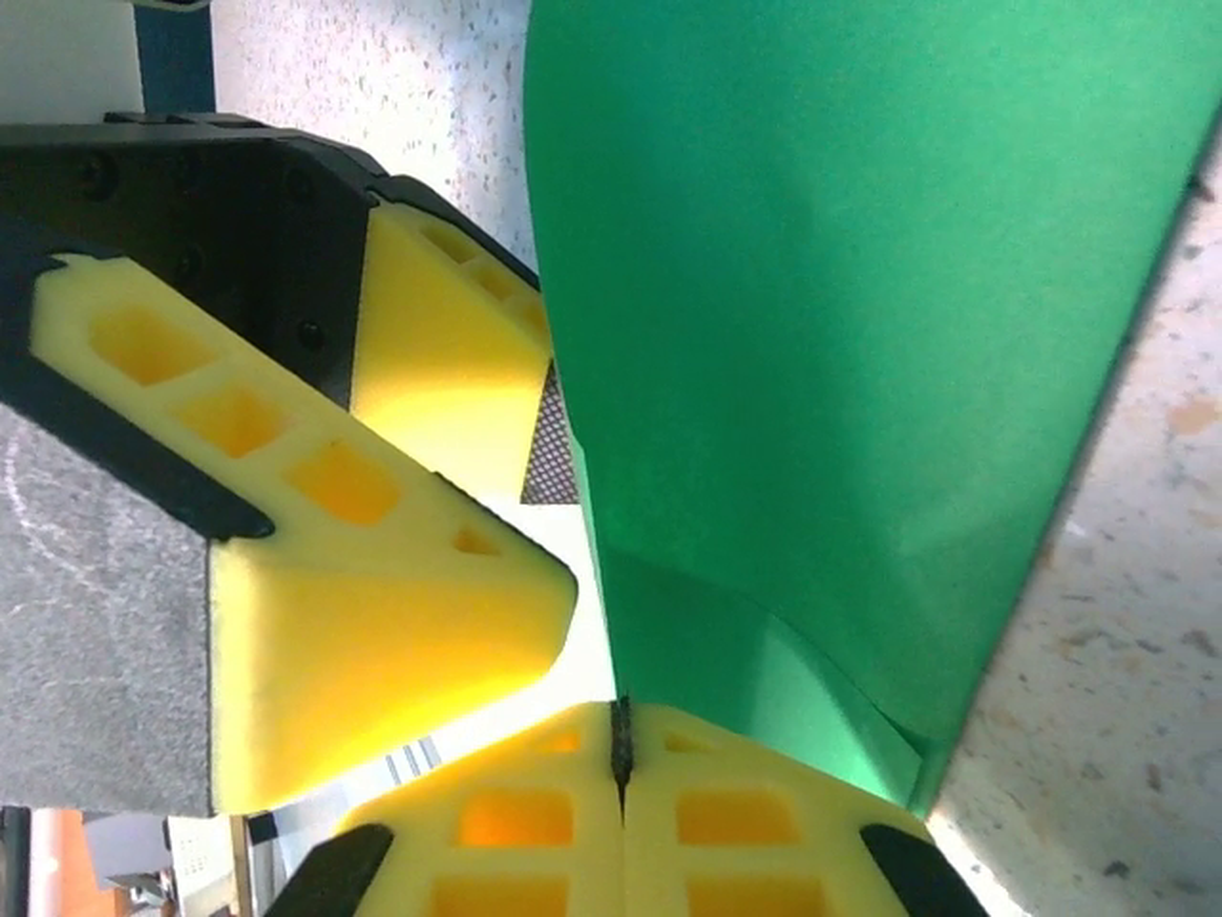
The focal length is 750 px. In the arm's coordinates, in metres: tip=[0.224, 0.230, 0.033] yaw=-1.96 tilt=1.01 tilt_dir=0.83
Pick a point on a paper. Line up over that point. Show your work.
Paper: at (841, 344)
Spot straight below the gripper: (772, 690)
Gap right in the image ≈ 0.008 m
Gap up in the image ≈ 0.049 m
Image right, in the arm's axes = (cos(yaw), sin(yaw)) = (cos(-1.96), sin(-1.96)) = (-0.379, -0.925)
Image up, in the arm's axes = (-sin(yaw), cos(yaw)) = (0.925, -0.379)
Move = gap right * image right + gap up * image up = 0.008 * (-0.379, -0.925) + 0.049 * (0.925, -0.379) = (0.042, -0.026) m
Target = tip + move = (0.224, 0.230) + (0.042, -0.026) = (0.266, 0.204) m
Length of the move = sqrt(0.042^2 + (-0.026)^2) = 0.049 m
Lined up already (within 0.02 m)? 0.049 >= 0.02, so no
